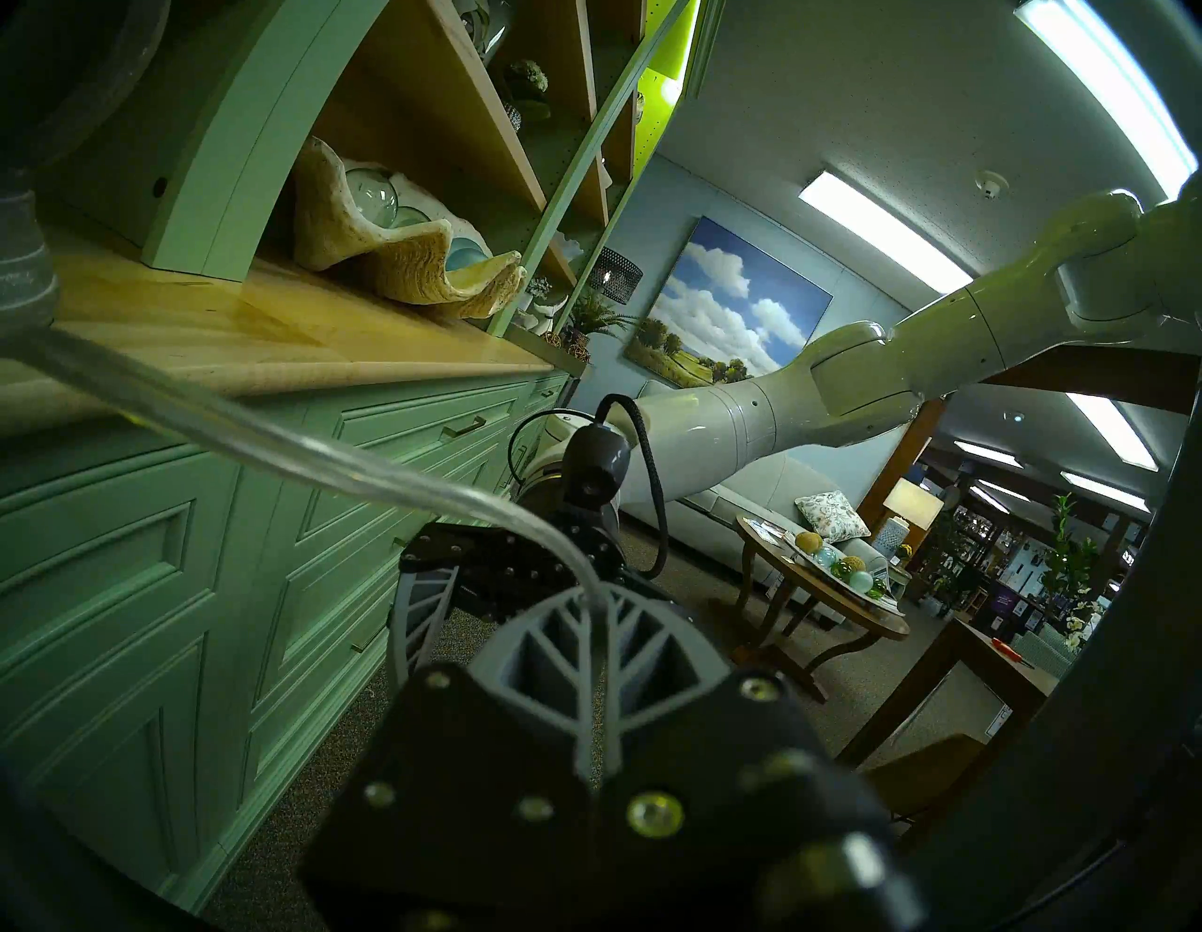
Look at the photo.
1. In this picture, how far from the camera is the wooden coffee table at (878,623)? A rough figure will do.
~1654 mm
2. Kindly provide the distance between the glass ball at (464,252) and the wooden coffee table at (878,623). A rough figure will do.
~1861 mm
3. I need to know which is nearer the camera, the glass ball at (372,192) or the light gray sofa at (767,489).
The glass ball
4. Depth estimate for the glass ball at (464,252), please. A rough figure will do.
~794 mm
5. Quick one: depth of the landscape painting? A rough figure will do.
~3474 mm
